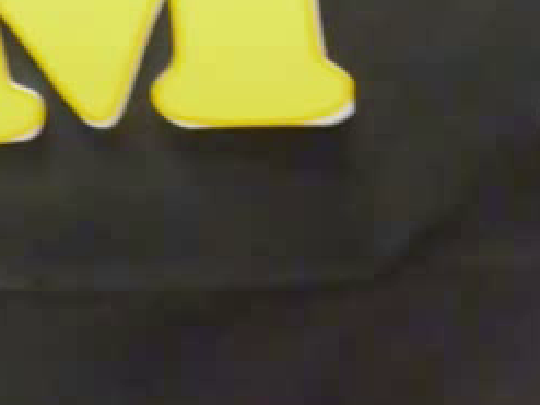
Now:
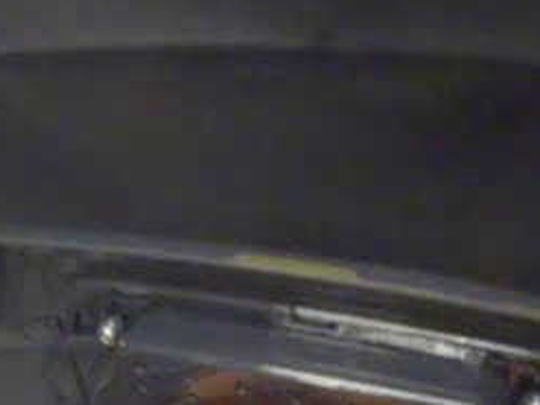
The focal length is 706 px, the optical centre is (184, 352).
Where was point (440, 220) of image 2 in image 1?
[143, 403]
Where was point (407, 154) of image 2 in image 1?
[107, 359]
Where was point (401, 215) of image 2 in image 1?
[114, 401]
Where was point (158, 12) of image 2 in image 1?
out of view
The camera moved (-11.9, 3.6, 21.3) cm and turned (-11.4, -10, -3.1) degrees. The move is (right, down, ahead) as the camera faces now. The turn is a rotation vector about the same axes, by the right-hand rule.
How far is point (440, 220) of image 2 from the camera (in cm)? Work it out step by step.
Match in image 1: (143, 403)
Lens distortion: too large to triangulate
Depth ≈ 54.1 cm
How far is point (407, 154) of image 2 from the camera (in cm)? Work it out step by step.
Match in image 1: (107, 359)
Lens distortion: too large to triangulate
Depth ≈ 50.0 cm
